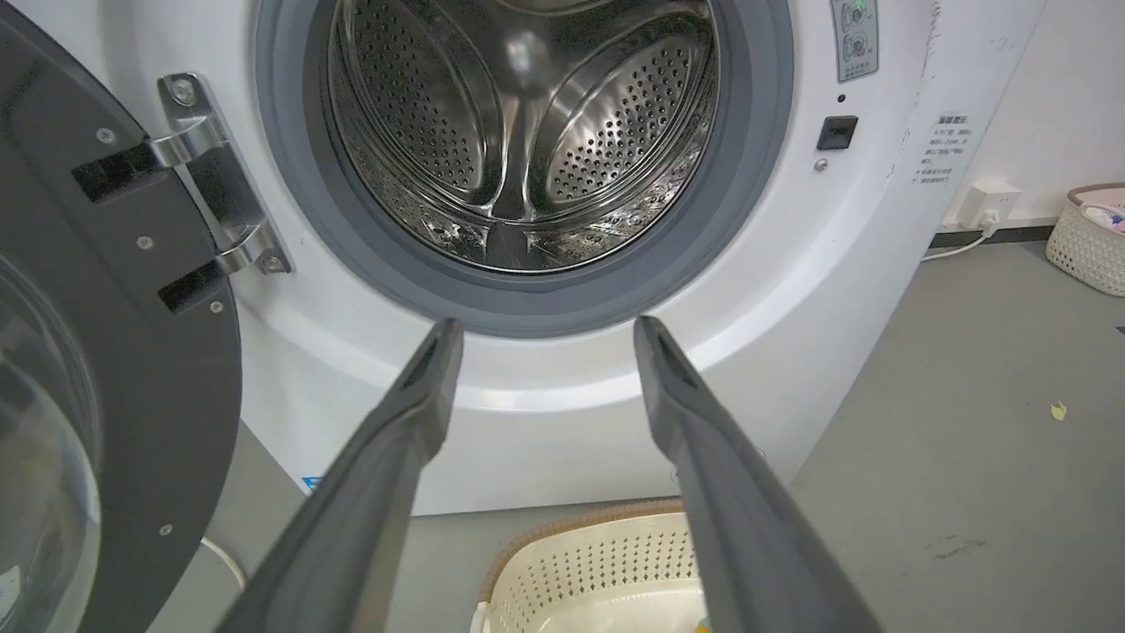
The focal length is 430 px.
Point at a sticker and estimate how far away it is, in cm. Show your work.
Location: (951, 133)
Edge pixels: (934, 184), (959, 114)
Apparent size = sqrt((959 - 934)**2 + (184 - 114)**2) = 74 px
Actual size ~ 4.7 cm
Distance from the camera = focal length * actual size / apparent size = 430 * 4.7 / 74 = 27.3 cm
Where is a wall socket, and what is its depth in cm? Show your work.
Location: (990, 196)
Edge pixels: (975, 230), (999, 181)
Apparent size = sqrt((999 - 975)**2 + (230 - 181)**2) = 55 px
Actual size ~ 11.4 cm
Distance from the camera = focal length * actual size / apparent size = 430 * 11.4 / 55 = 89.1 cm
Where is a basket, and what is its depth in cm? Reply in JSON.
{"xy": [595, 574], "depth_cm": 47.7}
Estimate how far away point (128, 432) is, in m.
0.25
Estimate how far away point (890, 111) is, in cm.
27.3
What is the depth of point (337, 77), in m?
0.30
